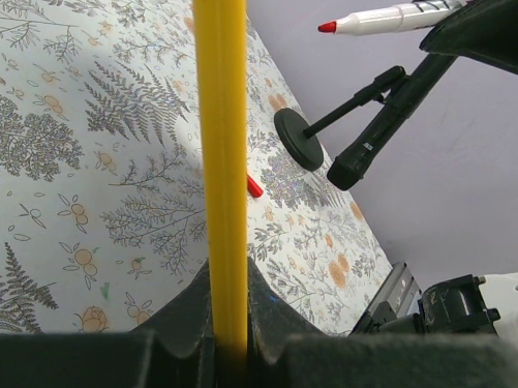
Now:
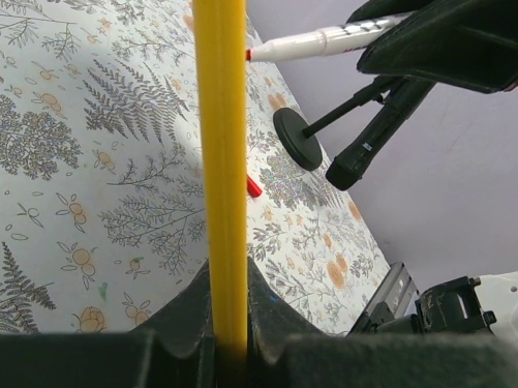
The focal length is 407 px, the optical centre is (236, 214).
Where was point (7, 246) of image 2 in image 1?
[10, 247]
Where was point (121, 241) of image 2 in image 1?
[123, 241]
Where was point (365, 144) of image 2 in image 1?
[366, 143]
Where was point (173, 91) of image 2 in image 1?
[173, 92]
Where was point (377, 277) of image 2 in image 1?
[379, 277]
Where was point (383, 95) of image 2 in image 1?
[383, 95]
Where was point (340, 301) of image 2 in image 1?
[342, 301]
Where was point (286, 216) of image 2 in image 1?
[288, 216]
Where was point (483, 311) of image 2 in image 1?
[487, 309]
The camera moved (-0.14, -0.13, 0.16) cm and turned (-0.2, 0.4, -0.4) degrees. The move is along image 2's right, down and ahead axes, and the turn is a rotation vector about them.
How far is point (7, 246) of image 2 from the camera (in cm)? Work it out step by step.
Same point in image 1: (10, 247)
Lens distortion: small
With the camera's turn undone = (10, 247) rotated by (0.2, -0.4, 0.4) degrees = (6, 244)
Shift in y = 244 − 246 = -2 px, too small to triangulate
Estimated depth ≈ 23.7 cm
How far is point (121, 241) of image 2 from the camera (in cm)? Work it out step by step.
Same point in image 1: (123, 241)
Lens distortion: small
With the camera's turn undone = (123, 241) rotated by (0.2, -0.4, 0.4) degrees = (120, 239)
Shift in y = 239 − 241 = -2 px, too small to triangulate
Estimated depth ≈ 30.2 cm
